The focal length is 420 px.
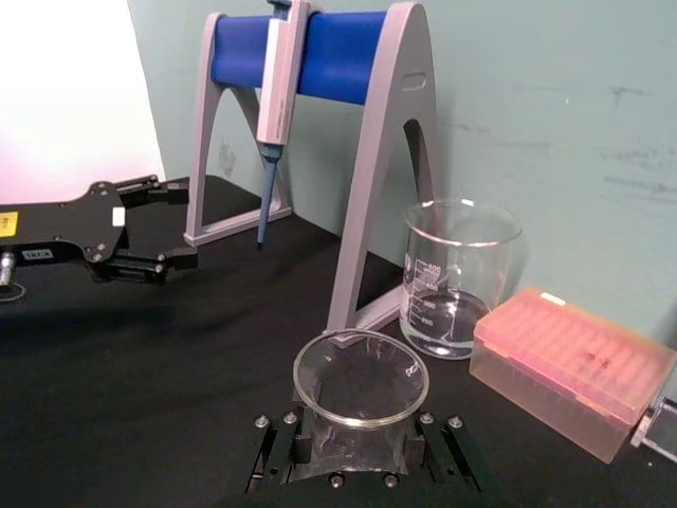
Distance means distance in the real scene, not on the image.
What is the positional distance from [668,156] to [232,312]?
0.381m

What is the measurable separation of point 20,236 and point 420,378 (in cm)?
29.8

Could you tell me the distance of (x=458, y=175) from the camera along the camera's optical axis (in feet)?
1.331

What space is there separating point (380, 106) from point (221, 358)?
0.248 m

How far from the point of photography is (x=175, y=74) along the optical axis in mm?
812

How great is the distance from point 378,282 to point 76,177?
79.7cm

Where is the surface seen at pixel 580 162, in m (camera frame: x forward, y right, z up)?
(0.320, 0.189, 0.071)

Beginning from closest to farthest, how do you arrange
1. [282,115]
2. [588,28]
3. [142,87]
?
[588,28] → [282,115] → [142,87]

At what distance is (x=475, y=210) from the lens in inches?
14.80

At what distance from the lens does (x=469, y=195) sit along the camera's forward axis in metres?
0.405

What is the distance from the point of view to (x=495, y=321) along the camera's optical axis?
1.081 ft

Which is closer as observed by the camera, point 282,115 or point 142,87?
point 282,115

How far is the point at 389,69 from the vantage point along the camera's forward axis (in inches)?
11.59

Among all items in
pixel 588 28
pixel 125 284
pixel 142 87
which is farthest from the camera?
pixel 142 87

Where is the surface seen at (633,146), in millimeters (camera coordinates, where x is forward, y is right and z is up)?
(290, 209, 76)

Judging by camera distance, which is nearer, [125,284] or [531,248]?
[531,248]

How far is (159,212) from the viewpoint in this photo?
0.650 metres

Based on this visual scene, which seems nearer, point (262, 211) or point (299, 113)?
point (262, 211)

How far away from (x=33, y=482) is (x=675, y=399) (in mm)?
460

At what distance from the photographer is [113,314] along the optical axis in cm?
42.1

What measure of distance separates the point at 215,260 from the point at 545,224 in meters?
0.368

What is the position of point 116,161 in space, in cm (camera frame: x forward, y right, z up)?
(96.7, -51.2, 21.7)

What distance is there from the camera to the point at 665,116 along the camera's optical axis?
0.891 feet
